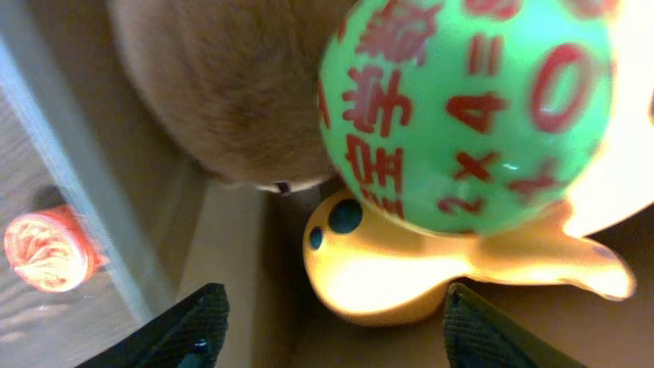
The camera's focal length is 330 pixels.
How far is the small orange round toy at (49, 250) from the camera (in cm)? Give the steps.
Physical size ≈ 5.2 cm
Opposite edges: (25, 215), (75, 287)
Size in pixels = sqrt((75 - 25)^2 + (287 - 215)^2) = 88 px
Distance = focal length * physical size / size in pixels = 330 * 5.2 / 88 = 19.5 cm
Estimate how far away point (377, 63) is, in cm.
6.3
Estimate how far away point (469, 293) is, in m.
0.083
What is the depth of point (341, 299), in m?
0.117
